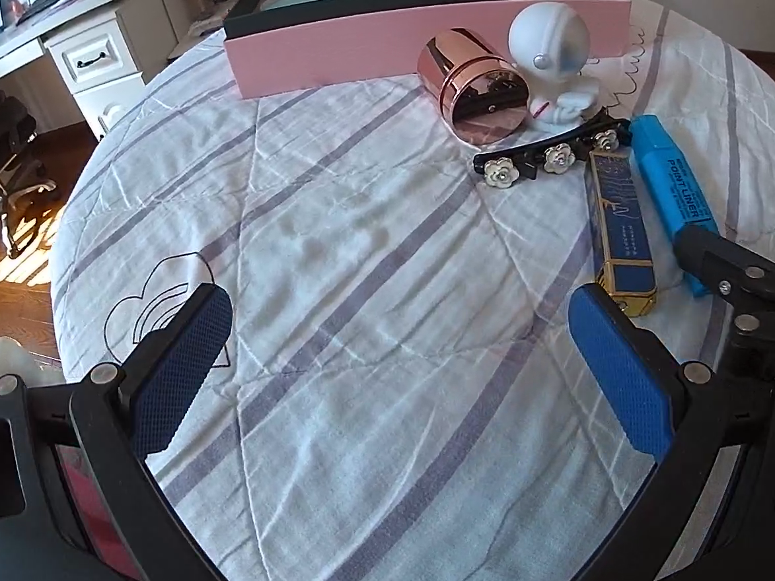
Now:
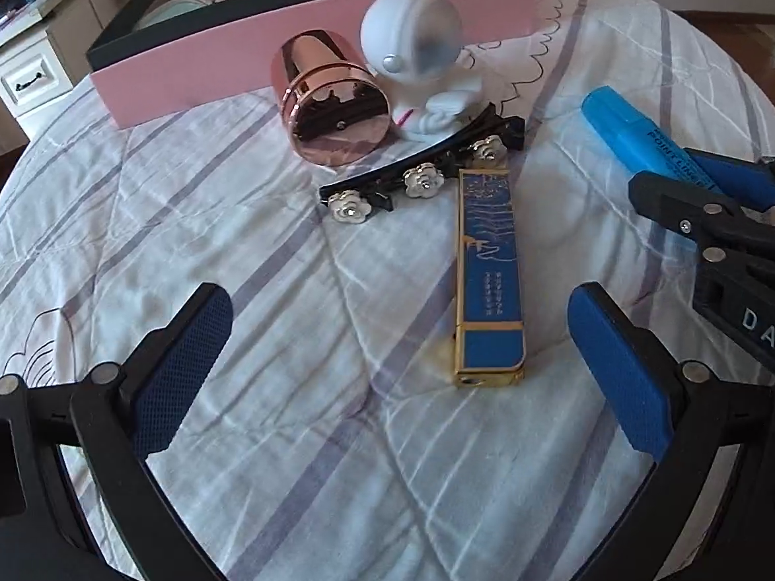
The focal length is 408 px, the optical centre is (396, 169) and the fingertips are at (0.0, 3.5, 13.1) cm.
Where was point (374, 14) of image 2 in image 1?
[523, 21]
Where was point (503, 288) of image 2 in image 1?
[635, 237]
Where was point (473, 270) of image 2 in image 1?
[612, 223]
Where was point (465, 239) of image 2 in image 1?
[603, 200]
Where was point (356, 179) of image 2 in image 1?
[505, 152]
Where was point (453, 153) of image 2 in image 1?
[580, 140]
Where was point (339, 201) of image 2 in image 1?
[495, 166]
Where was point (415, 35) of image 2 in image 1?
[560, 42]
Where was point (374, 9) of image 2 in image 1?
[523, 16]
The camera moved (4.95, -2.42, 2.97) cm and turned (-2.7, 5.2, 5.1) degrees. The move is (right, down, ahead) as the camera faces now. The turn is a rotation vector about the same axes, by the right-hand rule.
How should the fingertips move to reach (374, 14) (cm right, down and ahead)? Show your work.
Same point in image 1: (523, 21)
Lens distortion: too large to triangulate
Depth: about 15.4 cm
Right of the camera: about -0.9 cm
Down from the camera: about -6.1 cm
From the fingertips = (right, down, depth) - fingertips = (-0.9, -6.1, 15.4) - (0.0, 3.5, 13.1) = (-0.9, -9.6, 2.3) cm
Would closing now pinch that exact spot? no
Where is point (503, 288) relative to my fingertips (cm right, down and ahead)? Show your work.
Same point in image 1: (635, 237)
Lens distortion: noticeable, but triangulation still works here
With the camera's turn undone = (635, 237) rotated by (2.7, -5.2, -5.1) degrees = (590, 196)
Parallax in y = 196 - 288 = -92 px
Pixels from centre = 196 - 169 = 27 px
Depth = (focal length * move down - pixels from centre * move ahead) / parallax = (408 * (-2.42) - 27 * 2.97) / (-92) = (-987.36 - 80.19) / (-92) = -1067.55 / (-92) = 11.6 cm
Right of the camera: about 3.2 cm
Down from the camera: about 3.6 cm
From the fingertips = (right, down, depth) - fingertips = (3.2, 3.6, 11.6) - (0.0, 3.5, 13.1) = (3.2, 0.1, -1.5) cm
Would closing now pinch that exact spot? maybe
